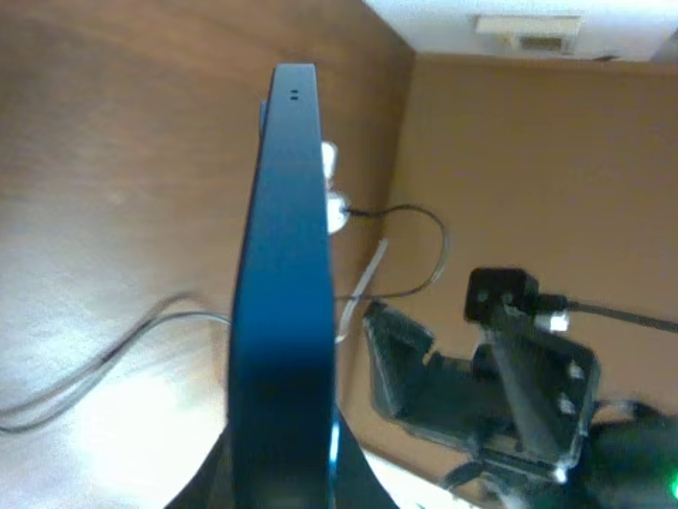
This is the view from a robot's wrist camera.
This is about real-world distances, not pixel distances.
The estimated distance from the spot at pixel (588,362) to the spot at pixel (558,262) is 0.63 m.
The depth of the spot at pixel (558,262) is 0.82 m.
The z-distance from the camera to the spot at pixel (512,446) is 0.27 m.
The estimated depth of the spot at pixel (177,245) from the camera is 0.39 m.
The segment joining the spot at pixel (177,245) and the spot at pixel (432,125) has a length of 0.64 m.
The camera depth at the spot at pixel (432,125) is 0.89 m.
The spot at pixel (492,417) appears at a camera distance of 0.28 m.
